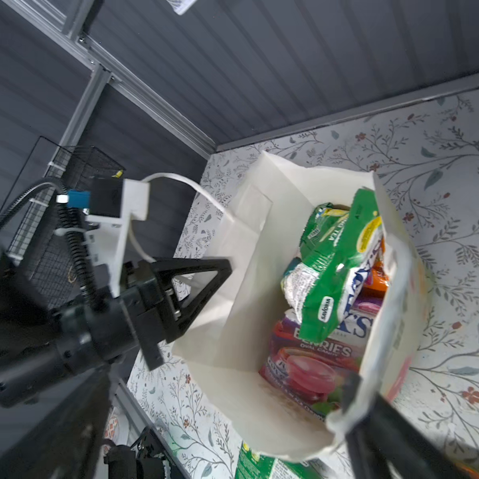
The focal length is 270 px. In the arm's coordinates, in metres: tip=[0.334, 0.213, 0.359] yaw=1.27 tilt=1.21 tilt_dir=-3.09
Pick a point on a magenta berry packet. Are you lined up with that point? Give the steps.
Magenta berry packet: pixel (312, 364)
Going straight down, the gripper lands at: (430, 416)
Offset right in the picture ≈ -0.062 m
Offset up in the picture ≈ 0.041 m
Picture right, in the arm's axes = (cos(yaw), sin(yaw)) = (cos(1.27), sin(1.27)) = (0.296, 0.955)
Picture up, in the arm's axes = (-sin(yaw), cos(yaw)) = (-0.955, 0.296)
Move = offset right · picture right + offset up · picture up = -0.062 · (0.296, 0.955) + 0.041 · (-0.955, 0.296) = (-0.058, -0.047) m
Target = tip + move = (0.334, 0.213) + (-0.058, -0.047) = (0.276, 0.166) m
Distance to move = √((-0.058)² + (-0.047)²) = 0.075 m
Lined up (within 0.02 m)? 0.075 ≥ 0.02, so no
